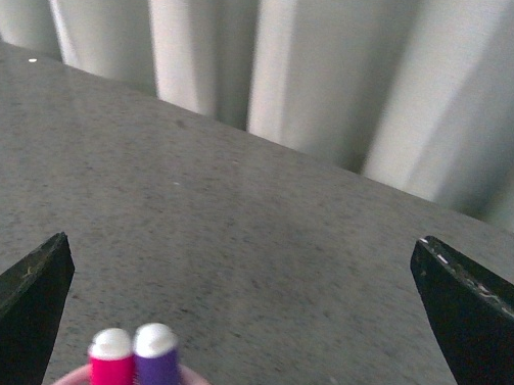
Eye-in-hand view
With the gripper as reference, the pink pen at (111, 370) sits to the left.
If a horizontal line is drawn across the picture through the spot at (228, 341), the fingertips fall above it.
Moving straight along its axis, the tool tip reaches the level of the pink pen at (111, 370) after 0.3 inches.
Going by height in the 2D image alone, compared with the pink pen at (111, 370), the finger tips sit higher.
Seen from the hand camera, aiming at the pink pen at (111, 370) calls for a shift down.
